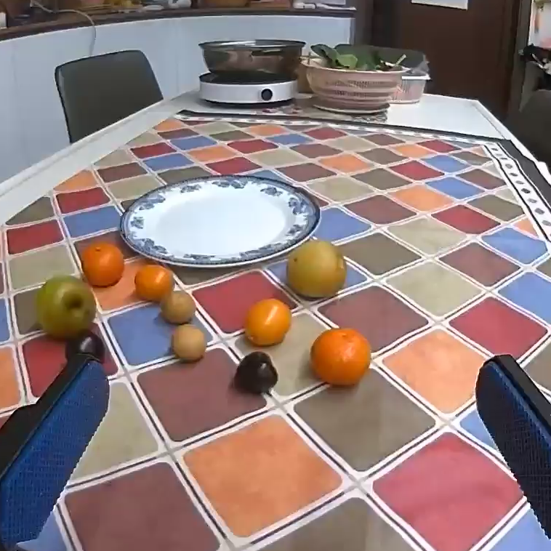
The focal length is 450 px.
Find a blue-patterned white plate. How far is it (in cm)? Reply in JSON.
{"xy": [211, 220], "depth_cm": 49.4}
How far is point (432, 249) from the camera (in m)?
0.453
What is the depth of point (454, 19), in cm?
226.0
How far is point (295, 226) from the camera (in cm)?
47.3
